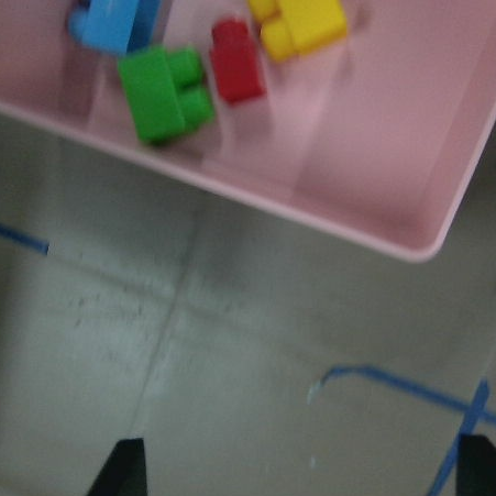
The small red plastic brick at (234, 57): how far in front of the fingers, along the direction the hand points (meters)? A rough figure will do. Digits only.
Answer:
0.22
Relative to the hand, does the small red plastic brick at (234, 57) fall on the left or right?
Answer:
left
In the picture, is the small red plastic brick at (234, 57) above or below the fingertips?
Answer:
above
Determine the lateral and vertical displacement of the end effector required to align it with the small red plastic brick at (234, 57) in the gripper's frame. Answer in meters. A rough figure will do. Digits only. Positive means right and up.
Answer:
-0.03, 0.18
